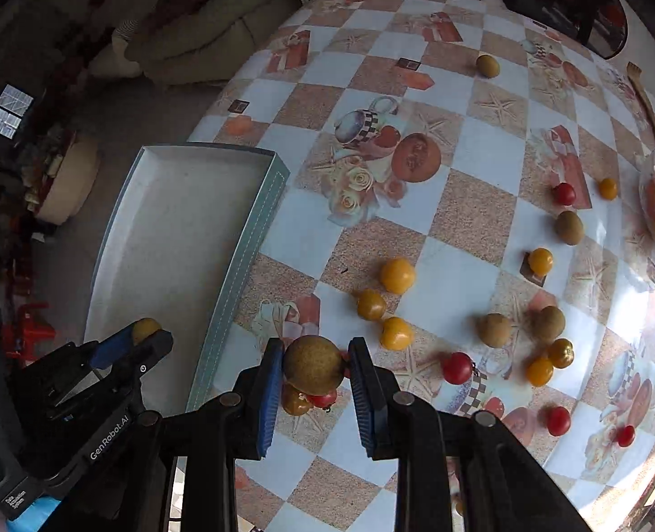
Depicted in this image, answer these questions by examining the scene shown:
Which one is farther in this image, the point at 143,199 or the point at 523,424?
the point at 143,199

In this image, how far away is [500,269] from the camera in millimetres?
184

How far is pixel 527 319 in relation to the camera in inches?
6.71

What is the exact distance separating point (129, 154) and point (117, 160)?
156 millimetres

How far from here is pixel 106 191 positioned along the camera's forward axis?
4.333 feet

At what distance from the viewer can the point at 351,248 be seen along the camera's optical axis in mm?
220

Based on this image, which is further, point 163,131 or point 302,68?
point 163,131

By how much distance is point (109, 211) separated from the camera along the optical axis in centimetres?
125.6

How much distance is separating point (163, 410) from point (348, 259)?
253mm

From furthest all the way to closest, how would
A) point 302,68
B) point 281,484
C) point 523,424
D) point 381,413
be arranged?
point 302,68 → point 281,484 → point 523,424 → point 381,413

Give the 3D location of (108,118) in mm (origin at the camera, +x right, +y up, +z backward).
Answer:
(-1890, 1334, -1601)

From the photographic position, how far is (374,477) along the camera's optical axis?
0.18m

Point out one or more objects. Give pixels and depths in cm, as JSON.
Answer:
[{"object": "tray", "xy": [177, 240], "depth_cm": 26.5}]

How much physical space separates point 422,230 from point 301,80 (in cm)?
23.1

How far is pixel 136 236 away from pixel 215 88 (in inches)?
52.28

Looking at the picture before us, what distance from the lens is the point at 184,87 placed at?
4.233 ft

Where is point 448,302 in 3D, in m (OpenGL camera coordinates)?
(0.090, -0.026, -0.192)

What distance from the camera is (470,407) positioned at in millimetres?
170
